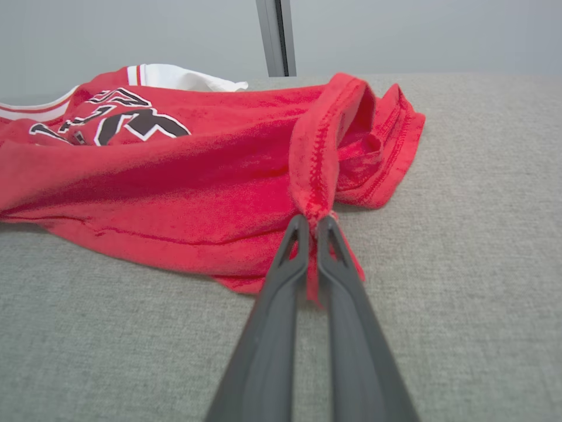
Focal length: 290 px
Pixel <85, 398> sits 5.0 inches from the camera.
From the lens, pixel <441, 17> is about 19.6 inches away.
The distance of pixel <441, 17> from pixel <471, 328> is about 23.9 inches.
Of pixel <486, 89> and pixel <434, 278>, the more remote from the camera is pixel <486, 89>.
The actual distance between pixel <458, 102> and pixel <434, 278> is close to 8.0 inches.
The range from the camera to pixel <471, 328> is 4.7 inches.
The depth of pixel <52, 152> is 6.9 inches.
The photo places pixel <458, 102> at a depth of 9.9 inches.
